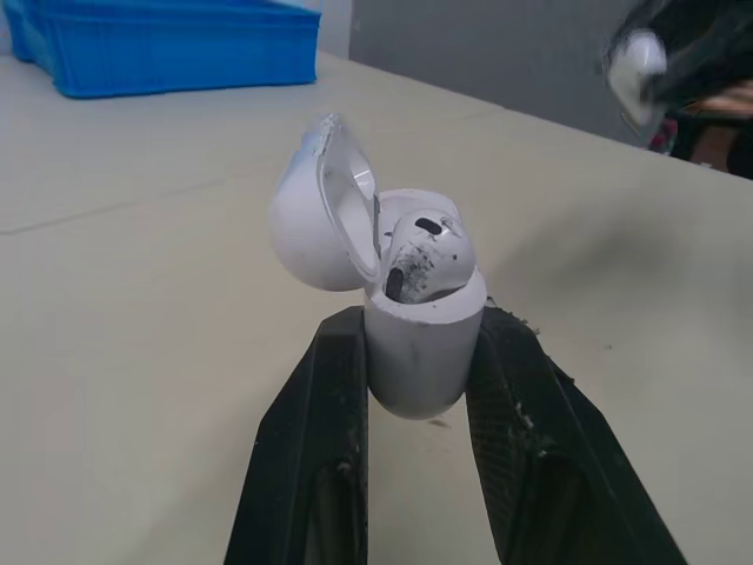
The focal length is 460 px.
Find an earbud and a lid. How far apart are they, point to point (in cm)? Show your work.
Earbud: at (430, 261), depth ~ 7.1 cm
Lid: at (325, 203), depth ~ 6.7 cm
Offset across the image ~ 1.8 cm
Depth offset = 7.1 - 6.7 = 0.4 cm
Total distance = sqrt(offset across the image**2 + depth offset**2) = sqrt(1.8**2 + 0.4**2) = 1.8 cm
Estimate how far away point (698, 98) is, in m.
0.169
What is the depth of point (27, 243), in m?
0.239
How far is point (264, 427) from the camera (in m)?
0.064
